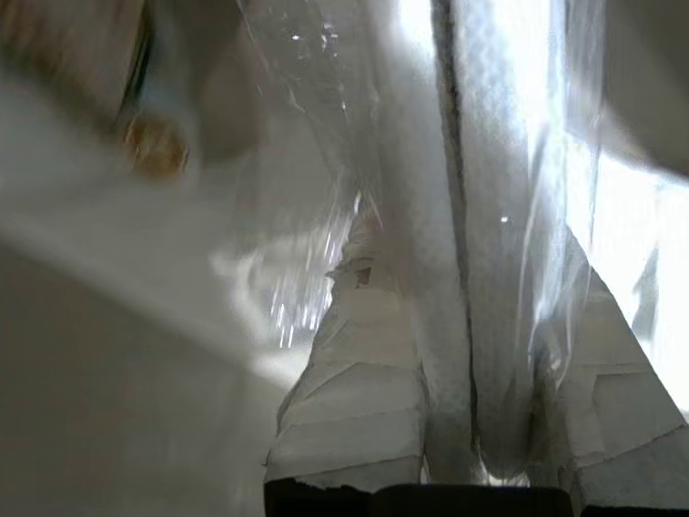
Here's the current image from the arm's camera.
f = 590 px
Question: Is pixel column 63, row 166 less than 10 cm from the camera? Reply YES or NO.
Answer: NO.

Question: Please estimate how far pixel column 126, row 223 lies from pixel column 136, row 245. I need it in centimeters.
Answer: 0.9

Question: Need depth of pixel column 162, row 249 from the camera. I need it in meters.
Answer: 0.236

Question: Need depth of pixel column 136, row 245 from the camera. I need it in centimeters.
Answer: 23.4

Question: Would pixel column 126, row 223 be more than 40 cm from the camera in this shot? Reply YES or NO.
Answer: NO.

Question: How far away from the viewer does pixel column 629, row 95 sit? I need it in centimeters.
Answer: 23.9

